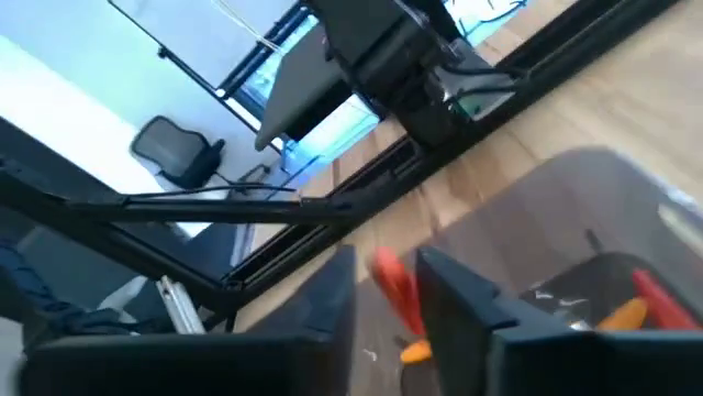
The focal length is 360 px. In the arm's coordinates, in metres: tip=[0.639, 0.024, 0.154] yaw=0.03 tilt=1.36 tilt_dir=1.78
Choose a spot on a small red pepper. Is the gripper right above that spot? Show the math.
Small red pepper: at (397, 288)
Spot straight below the gripper: below the picture
Offset right in the picture ≈ -0.008 m
Offset up in the picture ≈ 0.001 m
Picture right, in the arm's axes = (cos(yaw), sin(yaw)) = (cos(0.03), sin(0.03)) = (1.000, 0.030)
Picture up, in the arm's axes = (-sin(yaw), cos(yaw)) = (-0.030, 1.000)
Move = offset right * picture right + offset up * picture up = -0.008 * (1.000, 0.030) + 0.001 * (-0.030, 1.000) = (-0.008, 0.001) m
Target = tip + move = (0.639, 0.024) + (-0.008, 0.001) = (0.631, 0.025) m
Length of the move = sqrt((-0.008)^2 + 0.001^2) = 0.008 m
Lined up (within 0.02 m)? 0.008 < 0.02, so yes
